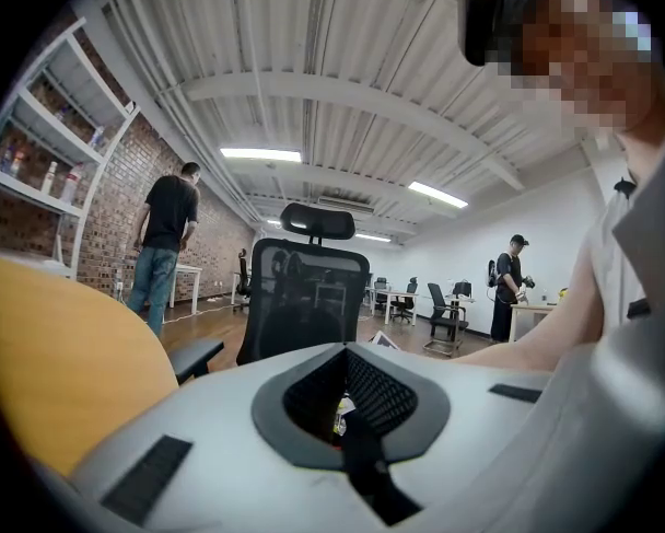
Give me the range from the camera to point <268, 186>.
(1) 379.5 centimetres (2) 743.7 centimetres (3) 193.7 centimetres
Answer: (1) 379.5 centimetres
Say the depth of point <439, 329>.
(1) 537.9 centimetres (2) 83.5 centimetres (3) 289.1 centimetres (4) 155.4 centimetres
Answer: (3) 289.1 centimetres
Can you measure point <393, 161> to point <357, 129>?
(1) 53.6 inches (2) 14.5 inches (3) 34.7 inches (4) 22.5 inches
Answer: (3) 34.7 inches
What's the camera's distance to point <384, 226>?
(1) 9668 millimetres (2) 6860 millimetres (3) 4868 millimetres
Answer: (3) 4868 millimetres
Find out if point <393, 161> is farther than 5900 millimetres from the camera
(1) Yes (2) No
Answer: (2) No
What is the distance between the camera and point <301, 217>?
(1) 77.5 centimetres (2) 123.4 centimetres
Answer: (1) 77.5 centimetres
